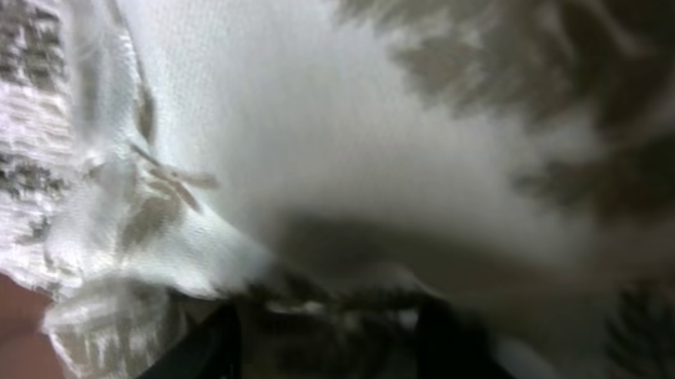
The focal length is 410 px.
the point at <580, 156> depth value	2.9in.
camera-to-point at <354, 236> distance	3.4in.
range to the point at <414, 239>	3.3in.
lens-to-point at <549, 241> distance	3.1in.
